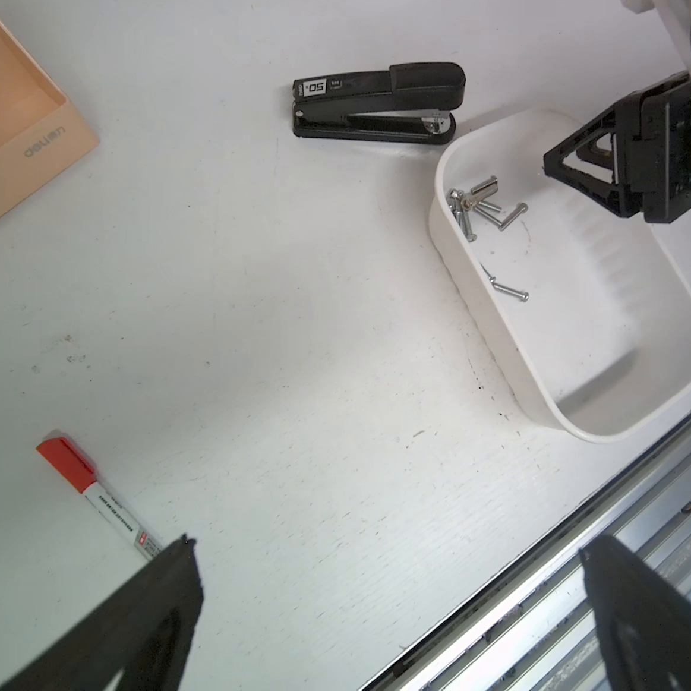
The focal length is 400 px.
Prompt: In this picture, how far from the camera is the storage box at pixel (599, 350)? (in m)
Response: 0.369 m

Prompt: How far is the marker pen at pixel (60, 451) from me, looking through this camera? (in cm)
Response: 27.0 cm

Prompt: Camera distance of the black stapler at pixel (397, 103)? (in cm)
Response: 34.6 cm

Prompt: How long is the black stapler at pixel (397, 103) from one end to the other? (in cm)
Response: 14.5 cm

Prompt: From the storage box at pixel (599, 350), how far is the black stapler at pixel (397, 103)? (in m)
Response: 0.276 m

